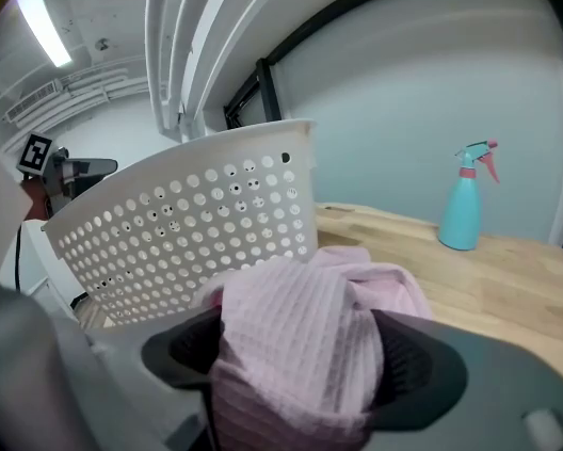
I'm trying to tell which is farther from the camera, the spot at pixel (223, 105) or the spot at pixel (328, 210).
the spot at pixel (223, 105)

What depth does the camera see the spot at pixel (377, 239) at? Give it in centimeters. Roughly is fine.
approx. 31 cm

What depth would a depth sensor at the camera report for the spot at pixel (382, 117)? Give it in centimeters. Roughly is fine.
approx. 61 cm

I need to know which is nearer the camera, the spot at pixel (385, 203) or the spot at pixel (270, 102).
the spot at pixel (385, 203)

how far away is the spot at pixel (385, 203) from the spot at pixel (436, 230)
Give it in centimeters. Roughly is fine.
approx. 57 cm

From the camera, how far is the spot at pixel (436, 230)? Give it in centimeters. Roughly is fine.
approx. 27 cm

